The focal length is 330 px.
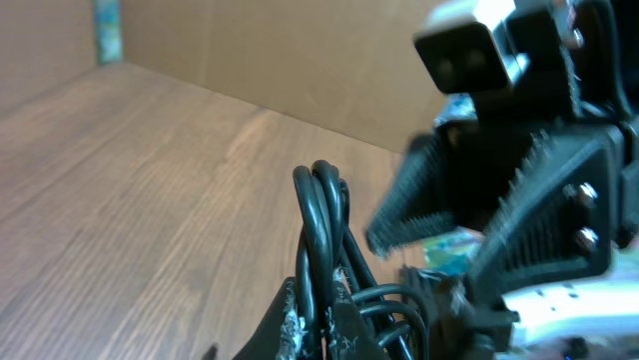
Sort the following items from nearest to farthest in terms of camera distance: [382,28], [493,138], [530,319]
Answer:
1. [493,138]
2. [530,319]
3. [382,28]

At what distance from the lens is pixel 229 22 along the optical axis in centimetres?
73.6

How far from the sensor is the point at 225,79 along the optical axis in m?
0.817

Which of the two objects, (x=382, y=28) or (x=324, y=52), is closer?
(x=382, y=28)

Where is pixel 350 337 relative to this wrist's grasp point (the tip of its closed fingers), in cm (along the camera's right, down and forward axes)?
(0.7, -0.3, -3.3)

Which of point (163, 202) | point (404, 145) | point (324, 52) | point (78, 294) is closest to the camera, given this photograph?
point (78, 294)

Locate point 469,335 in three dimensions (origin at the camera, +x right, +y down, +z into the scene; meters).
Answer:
(0.152, 0.158, 0.328)

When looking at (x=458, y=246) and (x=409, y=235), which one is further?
(x=458, y=246)

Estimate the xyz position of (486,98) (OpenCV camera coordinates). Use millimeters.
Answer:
(94, -46, 182)

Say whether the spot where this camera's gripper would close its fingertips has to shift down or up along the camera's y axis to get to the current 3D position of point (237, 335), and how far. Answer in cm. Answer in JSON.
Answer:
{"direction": "down", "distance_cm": 16.0}

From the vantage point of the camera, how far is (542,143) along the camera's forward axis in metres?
0.138

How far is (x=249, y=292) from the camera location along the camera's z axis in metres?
0.454

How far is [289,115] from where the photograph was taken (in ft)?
2.809

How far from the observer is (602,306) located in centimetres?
31.9

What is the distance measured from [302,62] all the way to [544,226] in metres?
0.721

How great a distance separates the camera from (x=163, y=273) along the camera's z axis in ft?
1.432

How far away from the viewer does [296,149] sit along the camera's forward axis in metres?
0.752

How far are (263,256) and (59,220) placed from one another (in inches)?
11.31

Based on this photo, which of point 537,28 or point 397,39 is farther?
point 397,39

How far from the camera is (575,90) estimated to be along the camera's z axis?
0.153 meters

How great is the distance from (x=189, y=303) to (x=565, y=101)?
43.6 cm

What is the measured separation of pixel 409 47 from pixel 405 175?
2.062 feet

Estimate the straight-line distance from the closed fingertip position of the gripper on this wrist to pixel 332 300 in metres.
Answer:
0.017

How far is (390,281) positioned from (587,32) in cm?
44.7

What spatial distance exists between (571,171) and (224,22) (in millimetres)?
777

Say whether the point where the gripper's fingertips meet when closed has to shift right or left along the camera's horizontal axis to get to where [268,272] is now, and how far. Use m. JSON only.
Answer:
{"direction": "left", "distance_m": 0.078}

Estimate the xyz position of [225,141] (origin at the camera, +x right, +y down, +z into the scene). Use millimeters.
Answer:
(-205, -83, 695)
